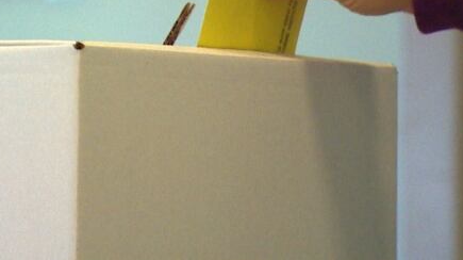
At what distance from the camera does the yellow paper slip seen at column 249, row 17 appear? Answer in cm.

Close to 108.1 cm.

